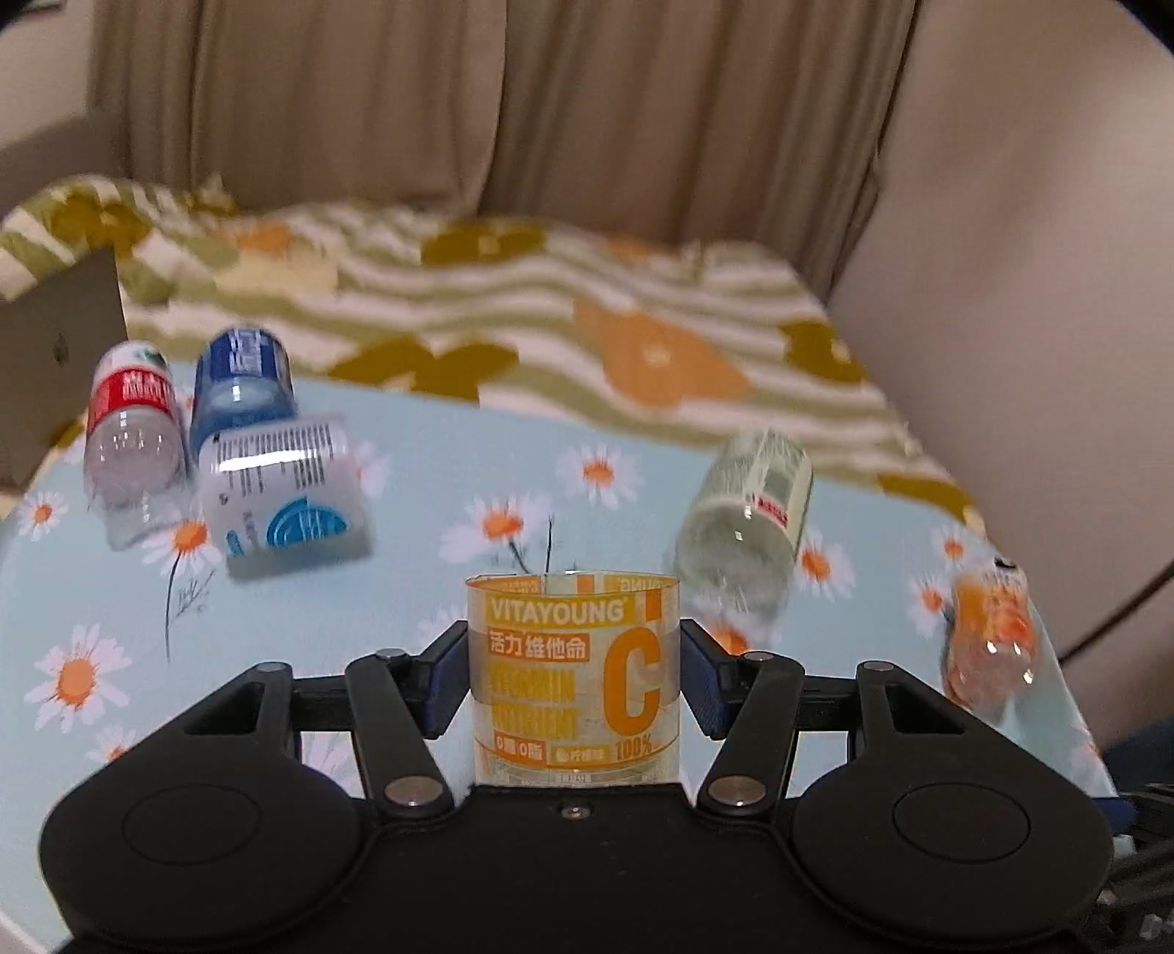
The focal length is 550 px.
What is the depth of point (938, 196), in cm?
79.8
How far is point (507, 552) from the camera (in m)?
0.272
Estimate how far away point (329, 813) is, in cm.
5.3
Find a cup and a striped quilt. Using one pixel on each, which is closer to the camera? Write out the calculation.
Cup: pixel (575, 668), depth: about 11.7 cm
Striped quilt: pixel (588, 294), depth: about 83.9 cm
Compare the depths: 11.7 < 83.9
Closer to the camera: cup
